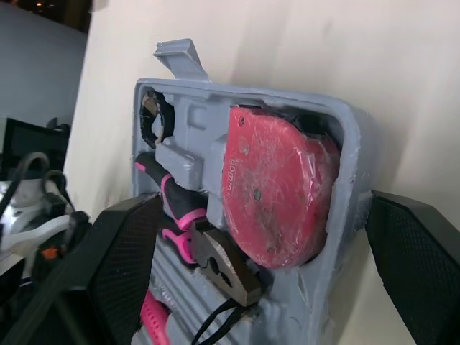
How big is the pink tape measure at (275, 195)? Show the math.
Physical size ≈ 5.3 cm
Opposite edges: (265, 267), (287, 120)
Size in pixels = √((287 − 265)² + (267 − 120)²) = 149 px
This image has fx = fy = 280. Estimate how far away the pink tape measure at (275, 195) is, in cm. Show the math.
Depth = focal length × physical size ÷ size in pixels = 280 × 5.3 ÷ 149 = 10.0 cm
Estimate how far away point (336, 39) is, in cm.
13.2
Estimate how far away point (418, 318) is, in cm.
6.8
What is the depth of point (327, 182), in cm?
8.7
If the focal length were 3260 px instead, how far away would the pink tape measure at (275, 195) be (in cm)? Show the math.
Depth = focal length × physical size ÷ size in pixels = 3260 × 5.3 ÷ 149 = 116.0 cm
